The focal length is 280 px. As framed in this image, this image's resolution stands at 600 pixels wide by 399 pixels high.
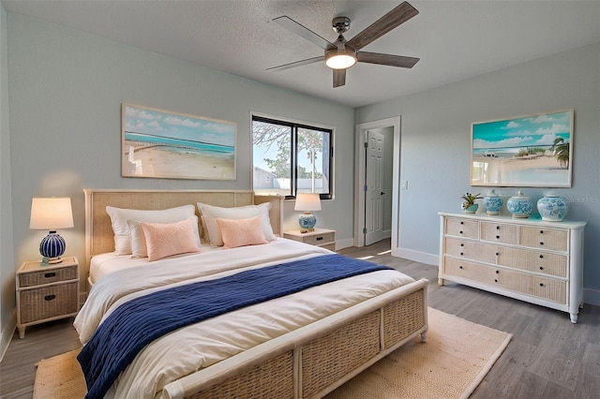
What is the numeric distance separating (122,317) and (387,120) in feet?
14.6

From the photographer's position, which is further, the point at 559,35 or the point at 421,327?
the point at 559,35

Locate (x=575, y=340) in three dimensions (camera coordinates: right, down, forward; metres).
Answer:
(2.13, 1.09, 2.19)

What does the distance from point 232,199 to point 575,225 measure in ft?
11.5

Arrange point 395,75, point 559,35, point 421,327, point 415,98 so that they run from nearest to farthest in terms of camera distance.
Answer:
point 421,327 → point 559,35 → point 395,75 → point 415,98

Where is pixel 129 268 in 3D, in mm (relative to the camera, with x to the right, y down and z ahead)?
(-1209, 490, 2010)

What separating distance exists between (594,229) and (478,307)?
142cm

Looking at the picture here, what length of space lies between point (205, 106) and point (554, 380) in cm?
387

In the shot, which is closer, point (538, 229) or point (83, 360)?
point (83, 360)

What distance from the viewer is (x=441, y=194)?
13.3 feet

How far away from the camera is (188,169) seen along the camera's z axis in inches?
129

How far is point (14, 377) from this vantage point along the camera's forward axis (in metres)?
1.73

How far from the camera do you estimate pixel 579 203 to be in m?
2.91

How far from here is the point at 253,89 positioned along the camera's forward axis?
3816 mm

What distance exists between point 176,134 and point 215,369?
2736 millimetres

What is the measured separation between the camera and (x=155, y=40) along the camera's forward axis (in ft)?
9.10

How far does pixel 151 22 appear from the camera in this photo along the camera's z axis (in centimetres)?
247

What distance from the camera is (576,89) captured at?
115 inches

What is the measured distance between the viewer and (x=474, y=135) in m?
3.66

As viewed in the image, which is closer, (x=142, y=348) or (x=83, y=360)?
(x=142, y=348)

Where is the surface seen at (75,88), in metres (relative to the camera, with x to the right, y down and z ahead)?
(-2.07, -1.03, 2.61)

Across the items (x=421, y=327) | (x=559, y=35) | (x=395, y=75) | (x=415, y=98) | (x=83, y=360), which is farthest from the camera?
(x=415, y=98)

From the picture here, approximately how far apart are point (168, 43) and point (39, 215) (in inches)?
76.1
